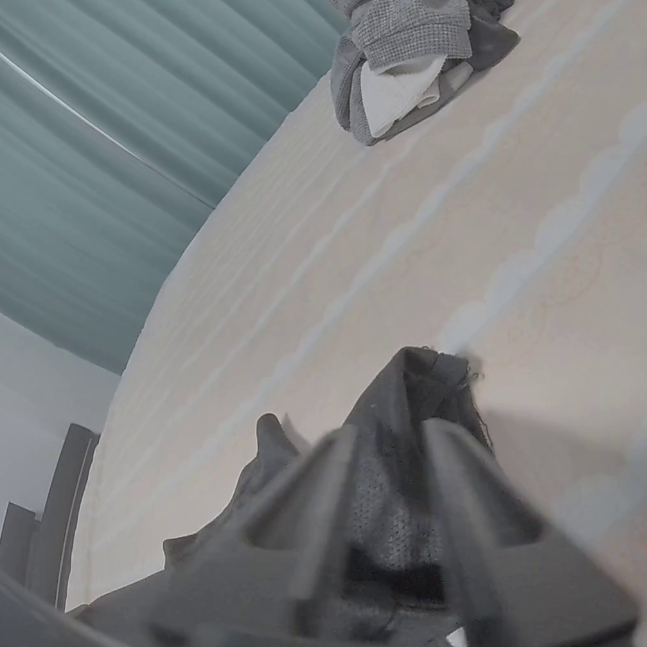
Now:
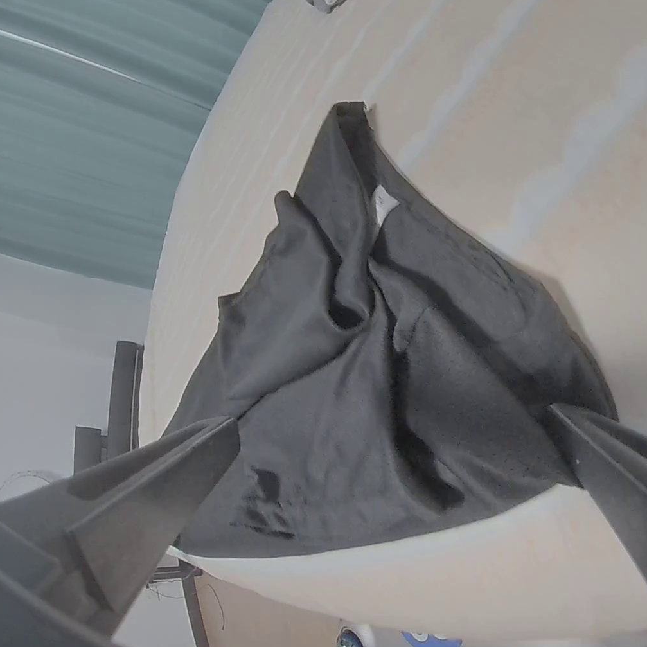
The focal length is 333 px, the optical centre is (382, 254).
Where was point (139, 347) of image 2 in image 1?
[93, 437]
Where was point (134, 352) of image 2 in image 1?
[86, 440]
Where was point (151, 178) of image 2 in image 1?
[140, 264]
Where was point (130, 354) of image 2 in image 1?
[81, 440]
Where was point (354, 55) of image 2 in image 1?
[424, 232]
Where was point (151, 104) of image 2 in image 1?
[154, 190]
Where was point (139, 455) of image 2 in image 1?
on the gripper
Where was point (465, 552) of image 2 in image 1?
out of view
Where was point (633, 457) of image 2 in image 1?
on the gripper
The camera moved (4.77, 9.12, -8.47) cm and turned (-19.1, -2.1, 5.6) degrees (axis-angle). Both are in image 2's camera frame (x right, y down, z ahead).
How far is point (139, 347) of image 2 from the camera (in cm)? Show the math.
Same point in image 1: (93, 437)
Lens distortion: too large to triangulate
Estimated depth: about 202.1 cm
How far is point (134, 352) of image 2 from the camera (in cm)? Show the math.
Same point in image 1: (86, 440)
Lens distortion: too large to triangulate
Estimated depth: about 198.3 cm
